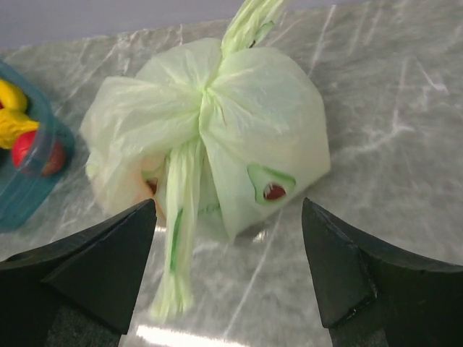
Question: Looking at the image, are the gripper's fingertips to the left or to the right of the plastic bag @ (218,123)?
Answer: right

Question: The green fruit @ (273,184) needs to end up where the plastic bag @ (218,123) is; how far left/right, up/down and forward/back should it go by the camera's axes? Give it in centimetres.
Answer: 5.1 centimetres left / 5.5 centimetres up / 1.1 centimetres back

